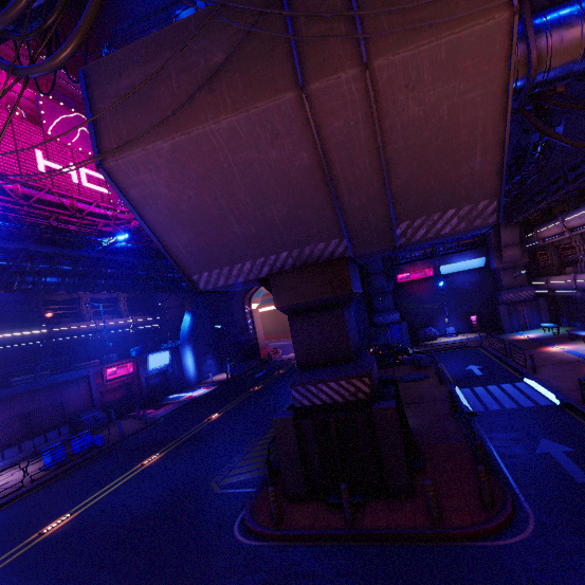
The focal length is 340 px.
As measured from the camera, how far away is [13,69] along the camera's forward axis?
265 inches

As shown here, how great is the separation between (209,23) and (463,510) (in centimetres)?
1381

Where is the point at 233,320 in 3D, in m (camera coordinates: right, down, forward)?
(-7.56, 3.61, 43.90)

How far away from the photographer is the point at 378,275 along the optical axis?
117 ft

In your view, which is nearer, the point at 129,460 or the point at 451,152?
the point at 451,152

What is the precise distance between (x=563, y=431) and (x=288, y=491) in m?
10.3

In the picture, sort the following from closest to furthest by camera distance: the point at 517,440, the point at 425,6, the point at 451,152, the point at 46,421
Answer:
1. the point at 425,6
2. the point at 451,152
3. the point at 517,440
4. the point at 46,421

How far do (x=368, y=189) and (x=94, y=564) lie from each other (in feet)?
44.0

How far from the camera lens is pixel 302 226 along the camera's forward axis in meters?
10.2

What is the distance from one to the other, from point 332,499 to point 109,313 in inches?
1450

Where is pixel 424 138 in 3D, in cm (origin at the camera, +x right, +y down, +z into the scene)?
(319, -370, 815)

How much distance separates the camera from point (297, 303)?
37.1ft

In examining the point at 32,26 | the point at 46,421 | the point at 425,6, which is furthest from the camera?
the point at 46,421

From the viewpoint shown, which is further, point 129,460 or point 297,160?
point 129,460

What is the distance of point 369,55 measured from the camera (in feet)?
23.8

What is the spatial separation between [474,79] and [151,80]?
25.2 feet

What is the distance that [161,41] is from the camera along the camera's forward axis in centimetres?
881

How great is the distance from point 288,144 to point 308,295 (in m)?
4.65

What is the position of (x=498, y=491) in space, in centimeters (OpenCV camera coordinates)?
(578, 557, 906)

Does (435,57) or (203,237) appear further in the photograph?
(203,237)

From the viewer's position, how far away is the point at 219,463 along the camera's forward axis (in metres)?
15.4

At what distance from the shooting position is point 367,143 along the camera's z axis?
8.36m

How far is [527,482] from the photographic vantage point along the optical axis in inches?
372
